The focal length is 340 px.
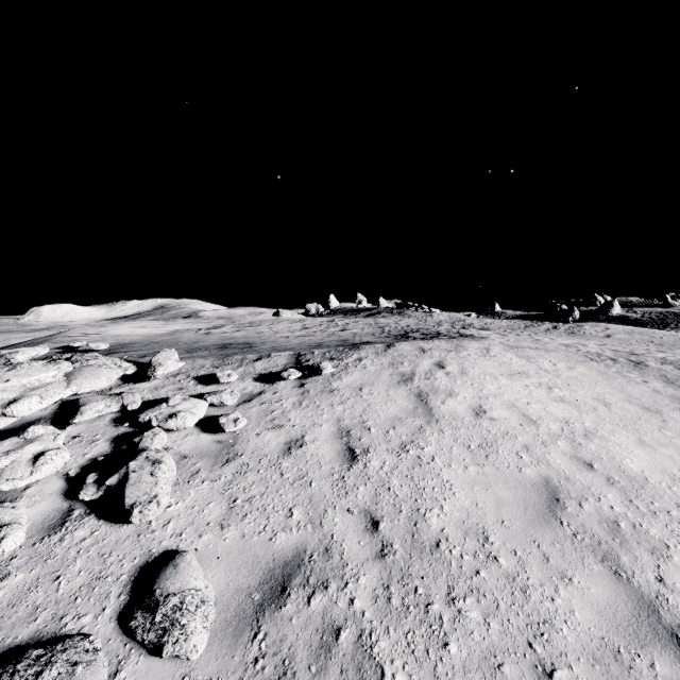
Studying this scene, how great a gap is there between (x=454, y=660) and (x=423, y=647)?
0.92 ft

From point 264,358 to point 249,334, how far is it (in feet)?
41.4

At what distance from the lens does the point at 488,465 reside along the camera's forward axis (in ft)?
18.9

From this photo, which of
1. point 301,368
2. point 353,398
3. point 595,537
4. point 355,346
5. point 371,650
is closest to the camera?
point 371,650

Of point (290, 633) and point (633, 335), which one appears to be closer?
point (290, 633)

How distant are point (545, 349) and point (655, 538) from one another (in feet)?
40.5

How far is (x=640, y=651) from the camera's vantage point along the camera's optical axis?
3262 mm

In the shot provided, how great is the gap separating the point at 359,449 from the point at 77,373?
254 inches

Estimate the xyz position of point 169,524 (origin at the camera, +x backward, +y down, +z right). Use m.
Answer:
(-4.46, 2.42, -2.24)

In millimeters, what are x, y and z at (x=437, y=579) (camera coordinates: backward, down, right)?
(-3857, 2718, 1103)

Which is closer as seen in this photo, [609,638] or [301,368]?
[609,638]

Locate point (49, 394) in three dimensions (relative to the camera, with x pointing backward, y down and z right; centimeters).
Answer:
(-674, 109, -576)

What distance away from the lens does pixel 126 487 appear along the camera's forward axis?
15.2 ft

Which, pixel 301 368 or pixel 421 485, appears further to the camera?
pixel 301 368

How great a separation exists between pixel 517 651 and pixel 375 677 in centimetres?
138

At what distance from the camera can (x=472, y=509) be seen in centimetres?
484

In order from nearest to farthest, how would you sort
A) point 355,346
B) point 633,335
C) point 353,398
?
point 353,398
point 355,346
point 633,335

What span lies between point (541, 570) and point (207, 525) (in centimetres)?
414

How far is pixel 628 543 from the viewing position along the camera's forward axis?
4.43m

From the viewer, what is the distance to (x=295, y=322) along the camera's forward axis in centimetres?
2855

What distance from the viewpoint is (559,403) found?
334 inches

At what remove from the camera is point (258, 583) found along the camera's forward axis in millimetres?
3771

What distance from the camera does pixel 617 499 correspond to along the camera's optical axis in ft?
17.0
